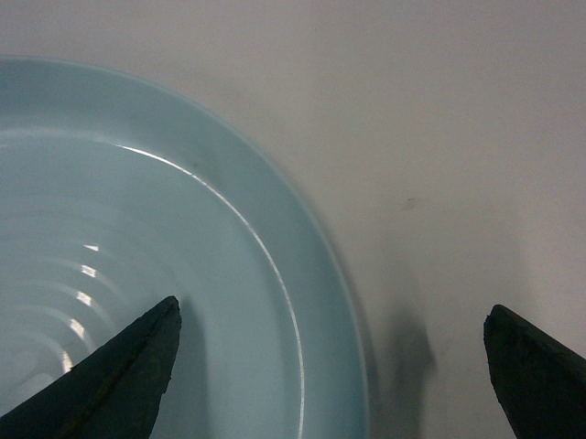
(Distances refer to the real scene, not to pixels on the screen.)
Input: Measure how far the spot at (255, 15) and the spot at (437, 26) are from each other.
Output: 75 mm
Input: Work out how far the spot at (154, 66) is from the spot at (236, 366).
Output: 101 mm
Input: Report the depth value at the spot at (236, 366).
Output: 103 mm
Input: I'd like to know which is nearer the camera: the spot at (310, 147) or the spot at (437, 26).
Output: The spot at (310, 147)
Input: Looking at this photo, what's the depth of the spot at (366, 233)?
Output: 120 mm
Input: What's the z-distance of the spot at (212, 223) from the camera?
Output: 112 mm
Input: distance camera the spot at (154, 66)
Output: 124 mm
